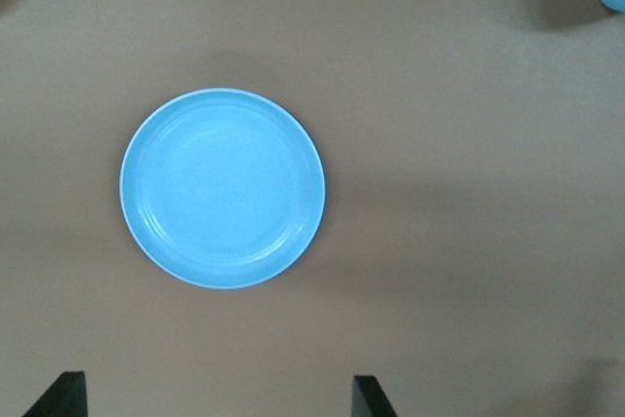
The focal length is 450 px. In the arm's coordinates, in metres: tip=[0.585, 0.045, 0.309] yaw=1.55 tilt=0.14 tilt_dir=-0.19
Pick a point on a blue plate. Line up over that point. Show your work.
Blue plate: at (222, 189)
Going straight down, the gripper lands at: (246, 202)
Gap right in the picture ≈ -0.024 m
Gap up in the picture ≈ 0.013 m
Picture right, in the arm's axes = (cos(yaw), sin(yaw)) = (cos(1.55), sin(1.55)) = (0.021, 1.000)
Picture up, in the arm's axes = (-sin(yaw), cos(yaw)) = (-1.000, 0.021)
Move = gap right × picture right + gap up × picture up = -0.024 × (0.021, 1.000) + 0.013 × (-1.000, 0.021) = (-0.014, -0.024) m
New position = tip + move = (0.585, 0.045) + (-0.014, -0.024) = (0.571, 0.021) m
Distance to move = √((-0.014)² + (-0.024)²) = 0.028 m
Lined up before moving (within 0.02 m)? 0.028 ≥ 0.02, so no
